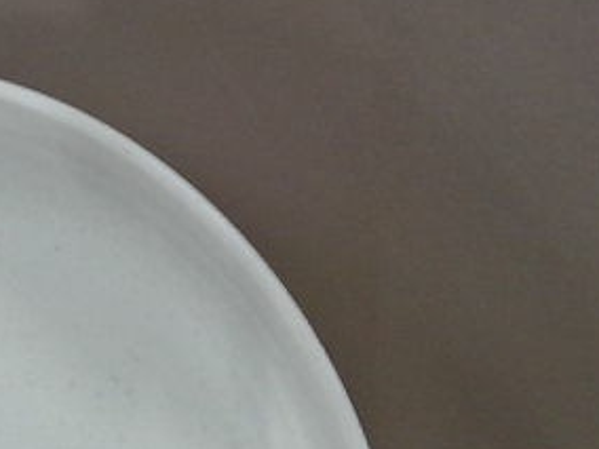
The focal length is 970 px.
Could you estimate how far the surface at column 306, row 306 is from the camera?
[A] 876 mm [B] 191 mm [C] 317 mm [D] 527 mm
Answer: [B] 191 mm
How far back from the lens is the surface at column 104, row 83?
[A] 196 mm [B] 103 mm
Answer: [A] 196 mm
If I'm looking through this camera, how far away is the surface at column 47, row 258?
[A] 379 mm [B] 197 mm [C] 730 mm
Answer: [B] 197 mm
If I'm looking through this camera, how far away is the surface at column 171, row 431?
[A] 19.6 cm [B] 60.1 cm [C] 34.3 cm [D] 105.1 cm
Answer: [A] 19.6 cm
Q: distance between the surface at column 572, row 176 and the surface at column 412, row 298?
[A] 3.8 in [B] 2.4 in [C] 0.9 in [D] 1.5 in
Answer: [D] 1.5 in
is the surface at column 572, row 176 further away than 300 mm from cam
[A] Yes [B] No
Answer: [B] No
